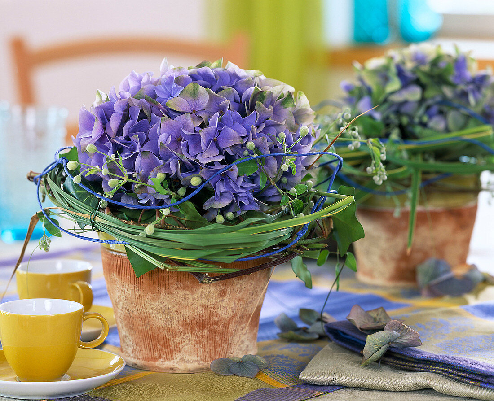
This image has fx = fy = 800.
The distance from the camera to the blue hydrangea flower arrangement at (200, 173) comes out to 58.9 centimeters.
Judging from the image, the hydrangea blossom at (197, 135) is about 17.9 centimeters long.
